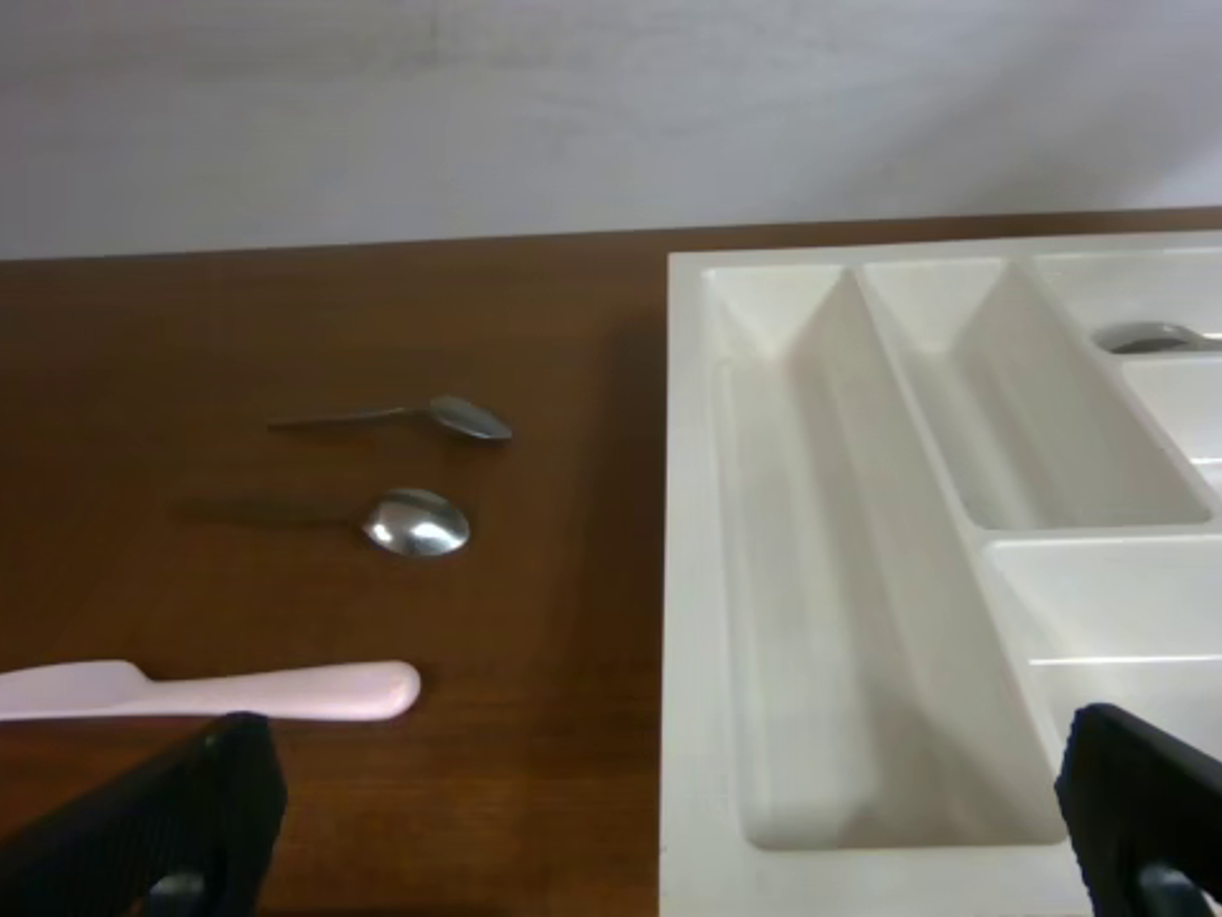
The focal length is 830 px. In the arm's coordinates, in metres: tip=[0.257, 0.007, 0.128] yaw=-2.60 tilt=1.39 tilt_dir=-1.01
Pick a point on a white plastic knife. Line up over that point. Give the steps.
White plastic knife: pixel (82, 689)
Where the gripper would land: below the image
Error right in the image ≈ -0.209 m
Error up in the image ≈ 0.119 m
Image right, in the arm's axes = (cos(yaw), sin(yaw)) = (cos(-2.60), sin(-2.60)) = (-0.857, -0.516)
Image up, in the arm's axes = (-sin(yaw), cos(yaw)) = (0.516, -0.857)
Move = error right × image right + error up × image up = -0.209 × (-0.857, -0.516) + 0.119 × (0.516, -0.857) = (0.241, 0.006) m
New position = tip + move = (0.257, 0.007) + (0.241, 0.006) = (0.498, 0.013) m
Length of the move = √(0.241² + 0.006²) = 0.241 m
Already lined up (within 0.02 m)? 0.241 ≥ 0.02, so no
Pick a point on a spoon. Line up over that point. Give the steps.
Spoon: pixel (456, 416)
Where the gripper would land: below the image
Error right in the image ≈ -0.112 m
Error up in the image ≈ 0.270 m
Image right, in the arm's axes = (cos(yaw), sin(yaw)) = (cos(-2.60), sin(-2.60)) = (-0.857, -0.516)
Image up, in the arm's axes = (-sin(yaw), cos(yaw)) = (0.516, -0.857)
Move = error right × image right + error up × image up = -0.112 × (-0.857, -0.516) + 0.270 × (0.516, -0.857) = (0.235, -0.174) m
New position = tip + move = (0.257, 0.007) + (0.235, -0.174) = (0.492, -0.167) m
Length of the move = √(0.235² + (-0.174)²) = 0.292 m
Already lined up (within 0.02 m)? 0.292 ≥ 0.02, so no
